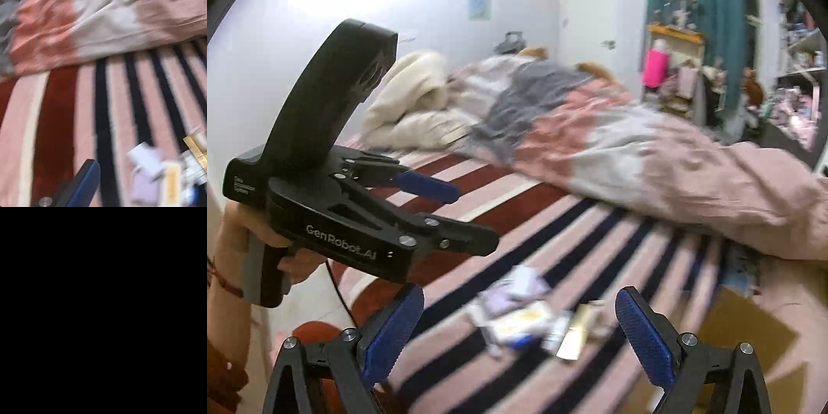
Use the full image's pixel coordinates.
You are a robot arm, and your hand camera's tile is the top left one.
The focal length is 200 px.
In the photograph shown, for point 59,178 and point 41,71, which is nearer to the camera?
point 59,178

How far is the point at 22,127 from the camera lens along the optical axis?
1.119ft

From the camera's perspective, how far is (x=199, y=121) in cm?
33.9

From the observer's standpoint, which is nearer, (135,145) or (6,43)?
(135,145)

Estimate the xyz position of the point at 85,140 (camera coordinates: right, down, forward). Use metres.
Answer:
(-0.032, 0.061, 0.322)

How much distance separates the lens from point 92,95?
39.0 centimetres

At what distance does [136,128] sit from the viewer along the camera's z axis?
0.336 meters

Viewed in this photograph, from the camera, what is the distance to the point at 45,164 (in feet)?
0.963

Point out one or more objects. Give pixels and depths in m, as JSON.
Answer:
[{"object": "striped blanket", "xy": [66, 148], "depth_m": 0.312}, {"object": "lilac box", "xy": [144, 187], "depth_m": 0.243}, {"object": "small boxes", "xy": [172, 174], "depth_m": 0.262}, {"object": "gold box", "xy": [202, 157], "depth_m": 0.276}]

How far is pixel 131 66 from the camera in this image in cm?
45.1

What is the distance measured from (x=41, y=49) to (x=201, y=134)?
1.226 ft

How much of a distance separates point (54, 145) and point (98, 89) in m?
0.148

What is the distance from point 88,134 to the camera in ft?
1.085

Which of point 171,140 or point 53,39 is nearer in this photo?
point 171,140

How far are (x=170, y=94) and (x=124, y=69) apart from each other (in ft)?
0.401

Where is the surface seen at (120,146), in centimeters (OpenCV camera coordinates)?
(2.6, 6.9, 31.4)

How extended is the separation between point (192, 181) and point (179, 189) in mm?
24

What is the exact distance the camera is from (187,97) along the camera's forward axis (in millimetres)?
381
